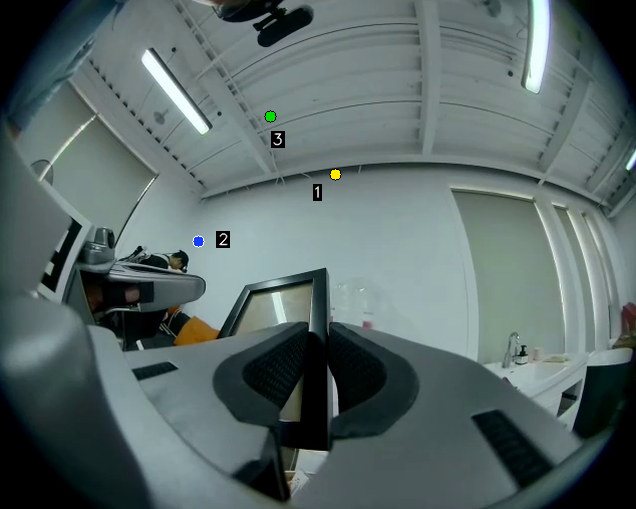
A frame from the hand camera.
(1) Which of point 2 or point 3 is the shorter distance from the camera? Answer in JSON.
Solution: {"answer": "point 3"}
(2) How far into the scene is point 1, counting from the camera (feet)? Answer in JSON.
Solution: {"answer_ft": 5.5}
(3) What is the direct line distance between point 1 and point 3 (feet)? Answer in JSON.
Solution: {"answer_ft": 3.3}
